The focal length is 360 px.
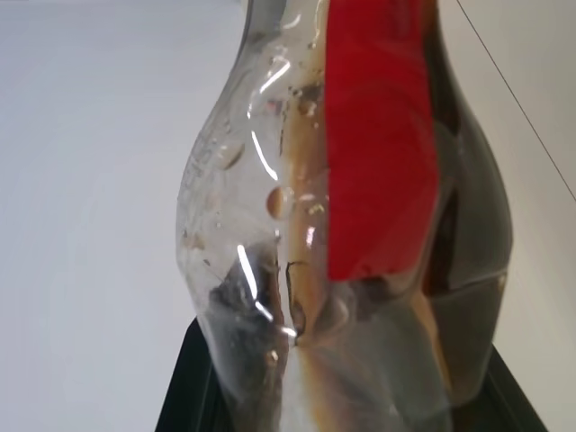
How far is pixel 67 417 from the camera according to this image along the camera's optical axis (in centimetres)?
33.1

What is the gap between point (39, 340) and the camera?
13.92 inches

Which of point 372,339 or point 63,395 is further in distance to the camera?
point 63,395

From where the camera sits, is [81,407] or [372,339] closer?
[372,339]

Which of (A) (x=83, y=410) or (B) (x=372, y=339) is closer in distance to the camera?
(B) (x=372, y=339)

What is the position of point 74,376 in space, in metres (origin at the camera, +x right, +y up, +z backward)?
(-0.214, -0.156, -0.343)

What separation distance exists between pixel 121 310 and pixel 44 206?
157 mm

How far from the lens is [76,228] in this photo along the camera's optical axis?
1.292 ft

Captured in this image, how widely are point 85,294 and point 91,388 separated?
9.3 centimetres

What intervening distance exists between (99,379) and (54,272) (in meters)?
0.125

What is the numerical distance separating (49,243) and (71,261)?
3.5 cm

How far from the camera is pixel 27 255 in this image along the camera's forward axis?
15.03 inches

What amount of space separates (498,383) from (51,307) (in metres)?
0.421

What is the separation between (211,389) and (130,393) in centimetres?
33.8

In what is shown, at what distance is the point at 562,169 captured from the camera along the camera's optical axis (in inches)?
10.54

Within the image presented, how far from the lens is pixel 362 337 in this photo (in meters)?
0.063

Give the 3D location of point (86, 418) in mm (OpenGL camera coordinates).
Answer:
(-194, -189, -330)

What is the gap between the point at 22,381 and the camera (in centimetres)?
34.2

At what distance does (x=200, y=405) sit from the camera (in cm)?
6.2

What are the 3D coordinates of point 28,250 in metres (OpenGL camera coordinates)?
(-0.289, -0.036, -0.383)

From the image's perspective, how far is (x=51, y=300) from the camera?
36.7 centimetres
